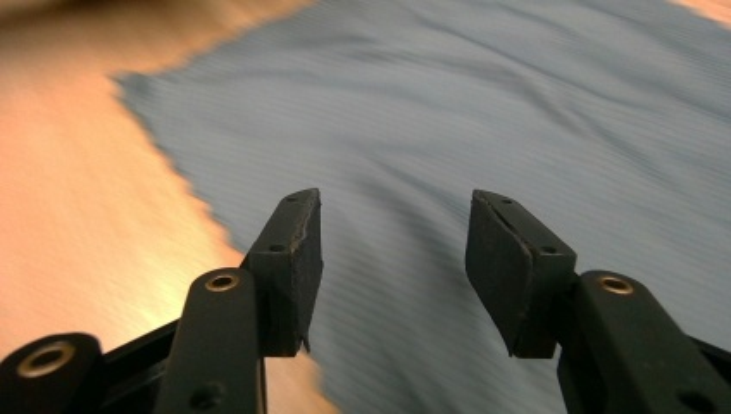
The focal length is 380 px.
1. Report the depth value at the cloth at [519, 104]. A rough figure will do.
about 6 inches
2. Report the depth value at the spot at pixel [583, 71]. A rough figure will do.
about 6 inches
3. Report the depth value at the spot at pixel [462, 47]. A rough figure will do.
about 7 inches
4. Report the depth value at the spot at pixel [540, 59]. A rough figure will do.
about 7 inches
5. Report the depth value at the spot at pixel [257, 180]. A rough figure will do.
about 5 inches
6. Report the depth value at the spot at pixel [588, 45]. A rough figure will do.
about 7 inches
